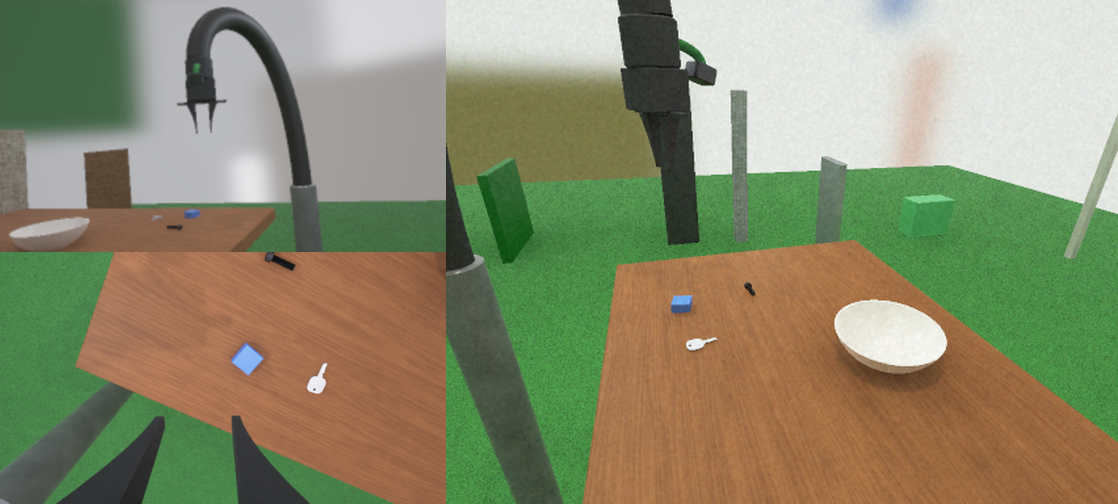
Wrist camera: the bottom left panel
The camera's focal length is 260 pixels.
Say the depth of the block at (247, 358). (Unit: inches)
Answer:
Around 12.8 in.
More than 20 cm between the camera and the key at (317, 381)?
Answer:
Yep.
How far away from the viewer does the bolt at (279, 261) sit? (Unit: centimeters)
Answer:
Around 29.8 cm.
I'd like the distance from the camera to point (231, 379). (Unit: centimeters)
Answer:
Around 35.0 cm.
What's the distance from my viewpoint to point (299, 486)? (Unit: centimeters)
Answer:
Around 141.9 cm.
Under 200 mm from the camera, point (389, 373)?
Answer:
Nope.
